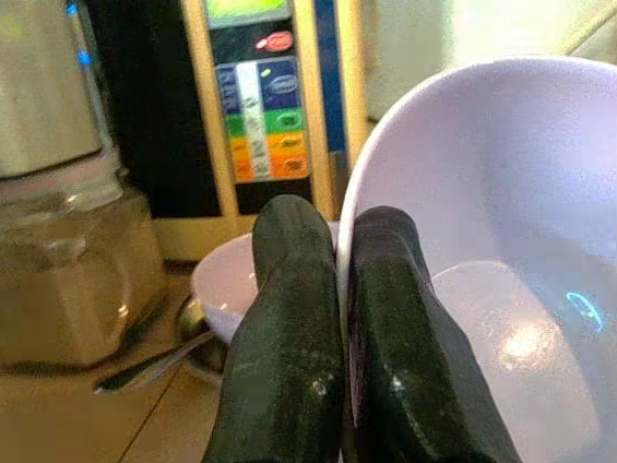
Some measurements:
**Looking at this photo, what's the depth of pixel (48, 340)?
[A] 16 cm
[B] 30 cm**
[B]

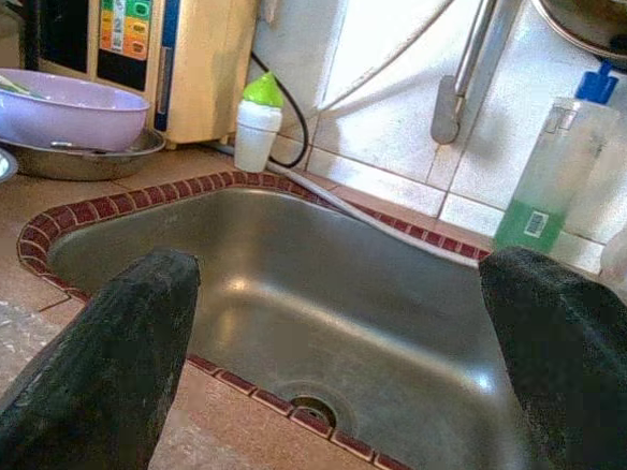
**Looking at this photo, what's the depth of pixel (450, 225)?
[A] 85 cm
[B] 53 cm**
[B]

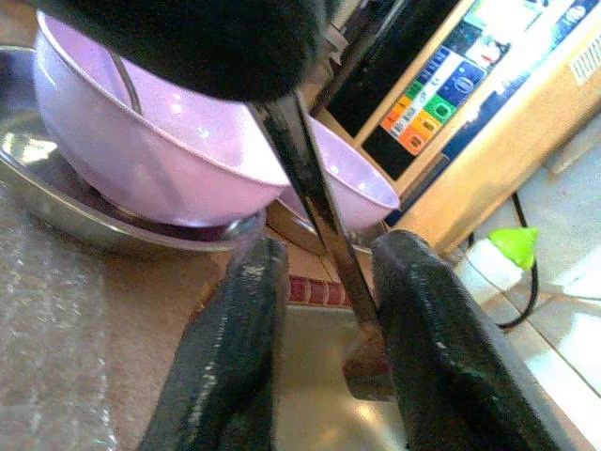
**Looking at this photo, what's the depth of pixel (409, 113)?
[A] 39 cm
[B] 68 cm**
[A]

